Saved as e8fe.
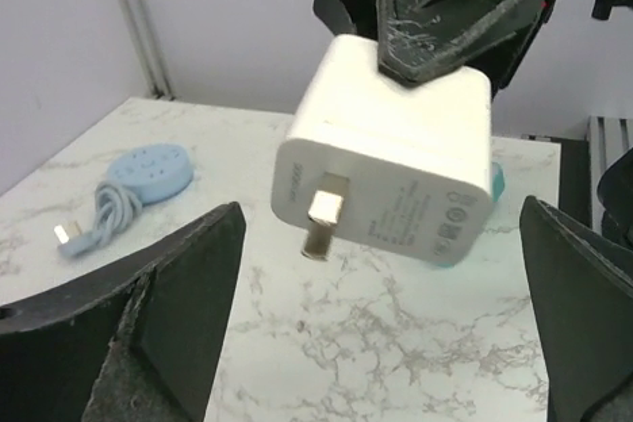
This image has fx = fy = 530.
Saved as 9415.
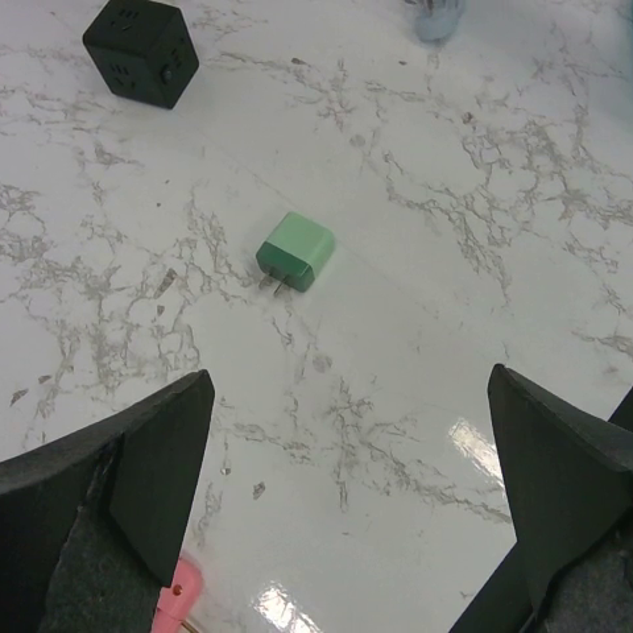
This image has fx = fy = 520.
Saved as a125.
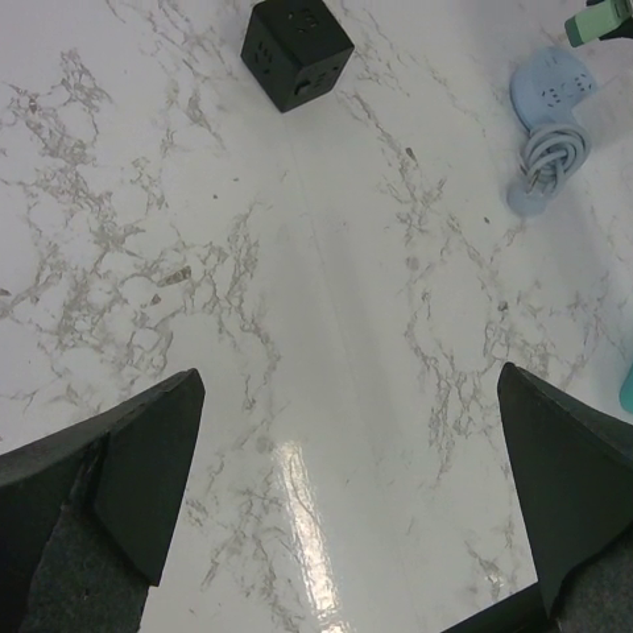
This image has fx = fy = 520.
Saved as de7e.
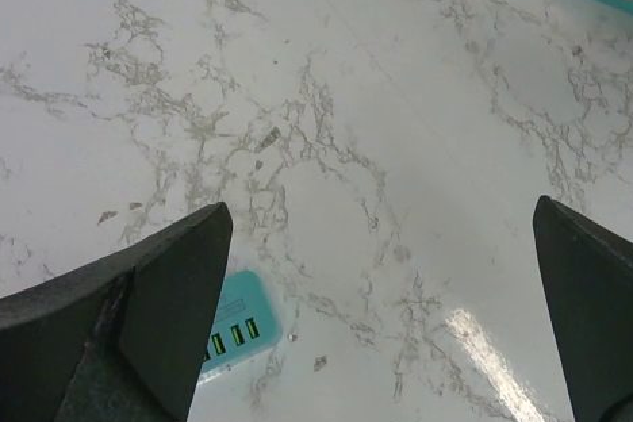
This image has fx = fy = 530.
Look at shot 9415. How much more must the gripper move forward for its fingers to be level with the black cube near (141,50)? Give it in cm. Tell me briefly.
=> 33.2cm more.
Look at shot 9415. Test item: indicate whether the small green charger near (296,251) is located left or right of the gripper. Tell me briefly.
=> I'd say left.
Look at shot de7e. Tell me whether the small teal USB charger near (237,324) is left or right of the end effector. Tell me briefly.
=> Pretty sure it's left.
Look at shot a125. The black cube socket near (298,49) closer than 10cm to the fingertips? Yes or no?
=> no
